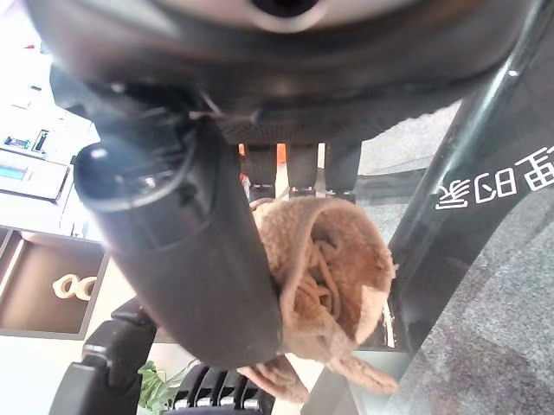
### How far back from the lens is the point at (396, 117)?
1. 7.3 inches 2. 2.4 inches 3. 12.9 inches 4. 4.2 inches
2. 2.4 inches

### Need the closer of the point at (374, 289) and the point at (133, 273) to the camera.
1. the point at (133, 273) 2. the point at (374, 289)
1. the point at (133, 273)

### Need depth of the point at (409, 80) from the camera.
1. 2.0 inches 2. 4.4 inches
1. 2.0 inches

### Need depth of the point at (256, 309) from the camera.
1. 3.1 inches 2. 6.7 inches
1. 3.1 inches

### If I'm looking through this camera, how far away is the point at (275, 273)?
1. 2.1 inches 2. 1.4 inches 3. 3.2 inches 4. 4.9 inches
3. 3.2 inches

### Tell me how far into the scene the point at (207, 330) sits, measured from the camera.
1. 3.0 inches 2. 4.4 inches
1. 3.0 inches

